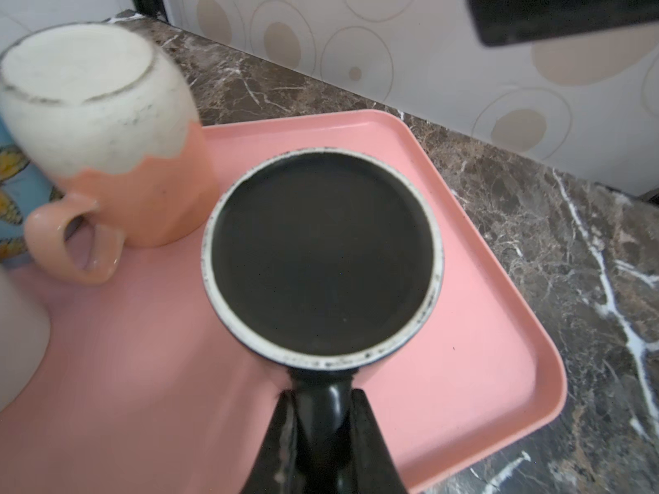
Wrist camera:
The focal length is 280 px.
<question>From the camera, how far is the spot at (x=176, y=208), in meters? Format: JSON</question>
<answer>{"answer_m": 0.172}</answer>
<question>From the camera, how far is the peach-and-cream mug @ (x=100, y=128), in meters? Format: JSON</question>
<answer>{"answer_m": 0.121}</answer>
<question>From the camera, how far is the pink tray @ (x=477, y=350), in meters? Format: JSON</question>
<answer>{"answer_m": 0.185}</answer>
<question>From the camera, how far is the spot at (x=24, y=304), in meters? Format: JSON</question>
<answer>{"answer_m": 0.136}</answer>
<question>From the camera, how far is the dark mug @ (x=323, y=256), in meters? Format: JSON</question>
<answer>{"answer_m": 0.091}</answer>
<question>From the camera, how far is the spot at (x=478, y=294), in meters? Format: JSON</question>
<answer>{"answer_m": 0.206}</answer>
